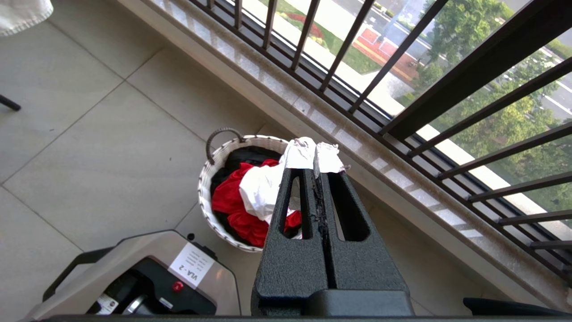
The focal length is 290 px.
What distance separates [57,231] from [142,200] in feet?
0.892

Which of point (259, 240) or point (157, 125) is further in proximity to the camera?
point (157, 125)

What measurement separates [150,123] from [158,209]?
1.014ft

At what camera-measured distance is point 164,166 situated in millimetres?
986

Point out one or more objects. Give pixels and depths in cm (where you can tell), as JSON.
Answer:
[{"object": "laundry basket", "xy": [205, 179]}, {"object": "white garment", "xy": [258, 187], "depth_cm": 66.8}, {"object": "red cloth", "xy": [232, 205]}]

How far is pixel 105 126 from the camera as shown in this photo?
99.9 centimetres

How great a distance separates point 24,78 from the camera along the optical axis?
39.67 inches

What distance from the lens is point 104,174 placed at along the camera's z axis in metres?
0.962

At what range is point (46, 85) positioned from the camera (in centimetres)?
101.3

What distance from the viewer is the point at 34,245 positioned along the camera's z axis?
893 millimetres

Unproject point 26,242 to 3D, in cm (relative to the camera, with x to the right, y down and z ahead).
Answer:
(-81.1, 24.6, 89.3)

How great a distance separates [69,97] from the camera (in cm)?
101.0

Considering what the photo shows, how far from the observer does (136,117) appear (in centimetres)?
101.8

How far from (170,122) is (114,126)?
0.626ft

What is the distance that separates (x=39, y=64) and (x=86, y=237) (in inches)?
25.76

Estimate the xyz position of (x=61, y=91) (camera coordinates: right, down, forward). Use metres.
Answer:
(-0.796, -0.255, 1.012)

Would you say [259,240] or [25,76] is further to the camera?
[25,76]
